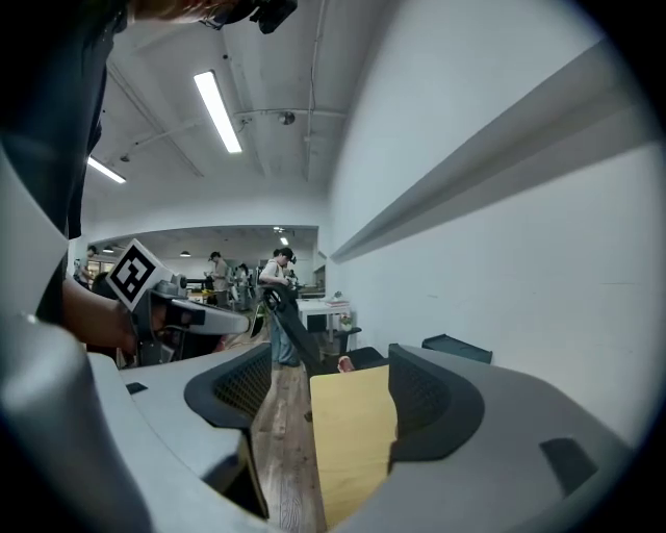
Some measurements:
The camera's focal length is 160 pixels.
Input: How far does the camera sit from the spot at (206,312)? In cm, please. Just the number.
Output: 15.0
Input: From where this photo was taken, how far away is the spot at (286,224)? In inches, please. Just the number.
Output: 102.5
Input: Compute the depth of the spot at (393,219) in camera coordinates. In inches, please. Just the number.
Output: 38.9
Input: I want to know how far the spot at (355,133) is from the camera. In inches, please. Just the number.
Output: 49.5
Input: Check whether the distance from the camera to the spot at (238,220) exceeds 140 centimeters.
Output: yes
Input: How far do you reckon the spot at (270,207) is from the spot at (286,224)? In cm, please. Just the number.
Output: 43.9
